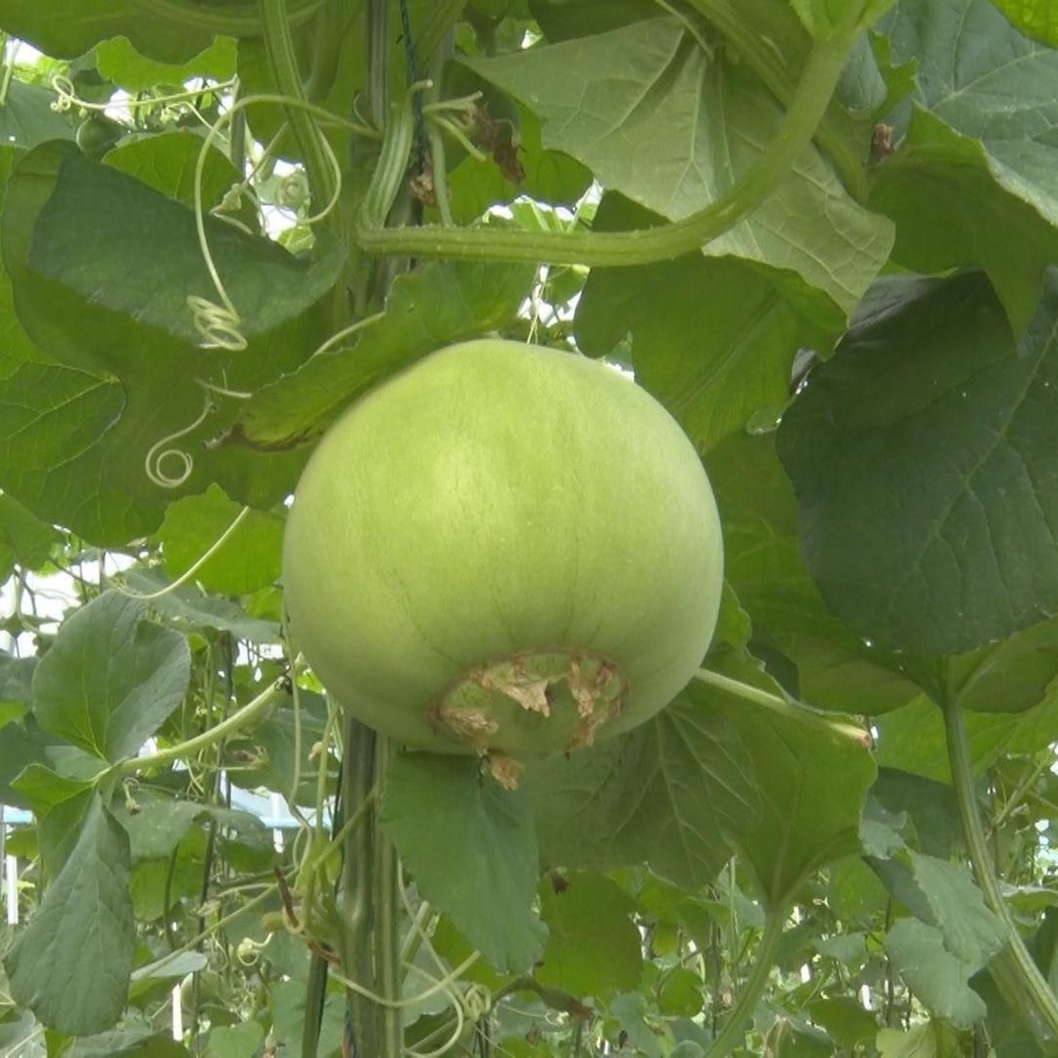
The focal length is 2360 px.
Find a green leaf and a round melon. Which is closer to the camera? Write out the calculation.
Green leaf: at (693, 149), depth: about 89.1 cm
Round melon: at (504, 555), depth: about 76.9 cm
Compare the depths: 76.9 < 89.1
Closer: round melon
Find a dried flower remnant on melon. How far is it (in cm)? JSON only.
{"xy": [531, 704], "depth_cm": 79.8}
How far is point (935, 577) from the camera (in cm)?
93.2
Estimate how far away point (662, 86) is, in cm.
90.3
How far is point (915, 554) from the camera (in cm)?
93.6
